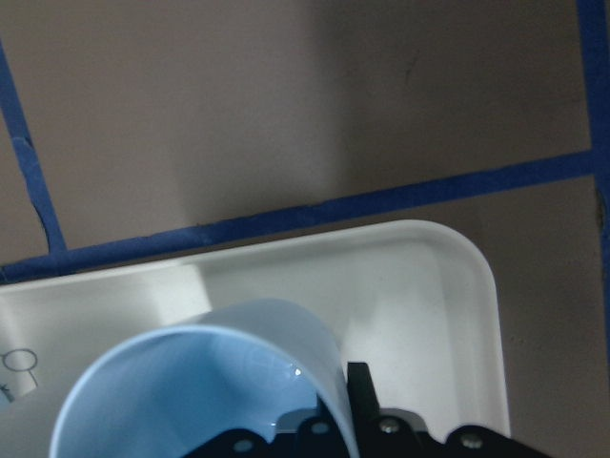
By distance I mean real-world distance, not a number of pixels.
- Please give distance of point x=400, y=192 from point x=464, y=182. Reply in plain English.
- The actual distance between point x=400, y=192 and point x=464, y=182 is close to 2.6 centimetres.
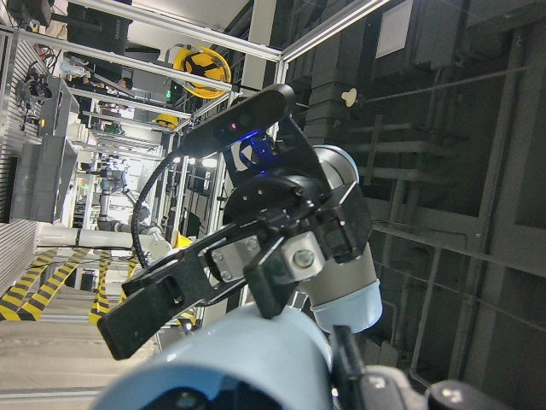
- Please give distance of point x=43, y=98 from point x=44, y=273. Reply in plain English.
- The actual distance between point x=43, y=98 and point x=44, y=273 is close to 90.5 centimetres.
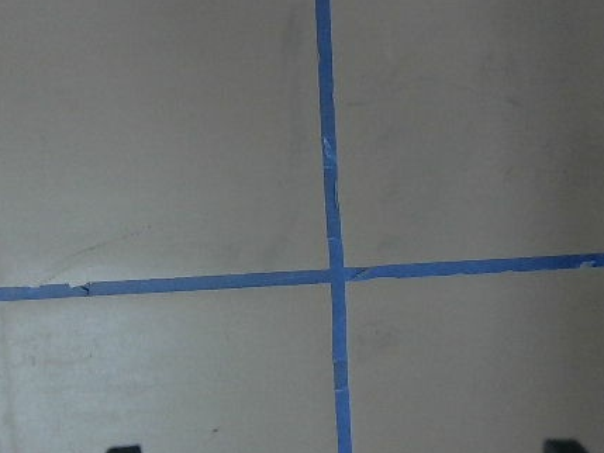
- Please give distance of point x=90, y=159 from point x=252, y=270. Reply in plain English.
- The actual distance between point x=90, y=159 and point x=252, y=270 is close to 13.8 centimetres.
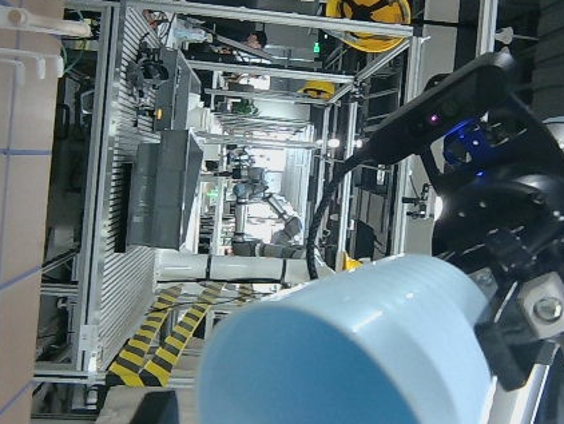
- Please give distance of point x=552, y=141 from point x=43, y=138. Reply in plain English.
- The actual distance between point x=552, y=141 and point x=43, y=138 is close to 115.2 centimetres.
